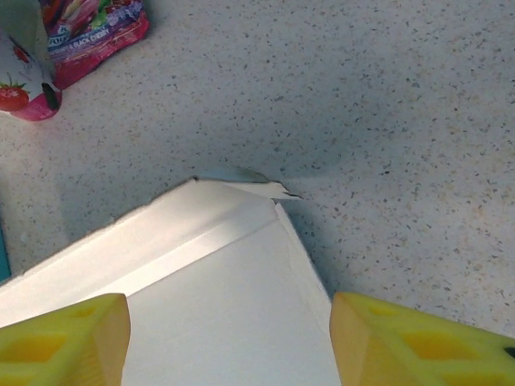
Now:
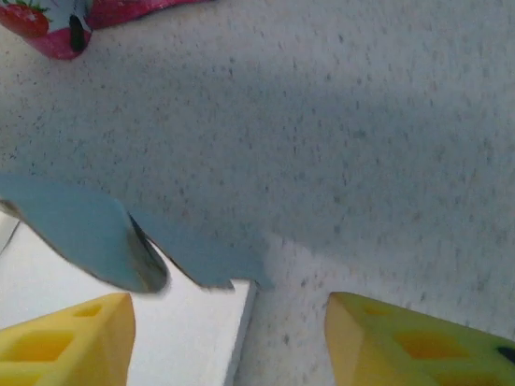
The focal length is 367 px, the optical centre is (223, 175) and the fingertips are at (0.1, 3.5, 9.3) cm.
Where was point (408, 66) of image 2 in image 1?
[298, 39]
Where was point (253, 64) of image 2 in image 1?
[190, 75]
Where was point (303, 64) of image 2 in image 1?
[225, 63]
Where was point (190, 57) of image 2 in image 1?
[142, 85]
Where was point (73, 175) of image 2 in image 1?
[82, 202]
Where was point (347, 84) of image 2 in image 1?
[260, 66]
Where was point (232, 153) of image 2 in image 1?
[194, 143]
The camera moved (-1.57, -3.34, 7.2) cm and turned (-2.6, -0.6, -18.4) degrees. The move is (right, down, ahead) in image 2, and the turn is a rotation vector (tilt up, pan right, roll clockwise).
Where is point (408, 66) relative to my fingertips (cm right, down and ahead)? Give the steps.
In image 1: (298, 39)
Lens distortion: small
Corrected for the turn = (298, 39) rotated by (2.6, 0.6, 18.4) degrees = (346, 52)
Disparity in x = 346 - 408 = -62 px
Pixels from centre = 346 - 223 = 123 px
Depth = (focal length * move right - pixels from centre * move ahead) / disparity = (367 * (-1.57) - 123 * 7.2) / (-62) = (-576.19 - 885.6) / (-62) = -1461.79 / (-62) = 23.6 cm
Right of the camera ~ 12.1 cm
Down from the camera ~ -7.0 cm
From the fingertips = (right, down, depth) - fingertips = (12.1, -7.0, 23.6) - (0.1, 3.5, 9.3) = (12.0, -10.5, 14.3) cm
Between the fingers? no
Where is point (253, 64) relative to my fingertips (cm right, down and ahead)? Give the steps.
In image 1: (190, 75)
Lens distortion: small
Corrected for the turn = (190, 75) rotated by (2.6, 0.6, 18.4) degrees = (230, 52)
Disparity in x = 230 - 253 = -23 px
Pixels from centre = 230 - 223 = 7 px
Depth = (focal length * move right - pixels from centre * move ahead) / disparity = (367 * (-1.57) - 7 * 7.2) / (-23) = (-576.19 - 50.4) / (-23) = -626.59 / (-23) = 27.2 cm
Right of the camera = (x - centre x) * depth / focal length = (253 - 223) * 27.2 / 367 = 2.2 cm
Down from the camera = (y - centre y) * depth / focal length = (64 - 175) * 27.2 / 367 = -8.2 cm
From the fingertips = (right, down, depth) - fingertips = (2.2, -8.2, 27.2) - (0.1, 3.5, 9.3) = (2.1, -11.7, 17.9) cm
Between the fingers? no
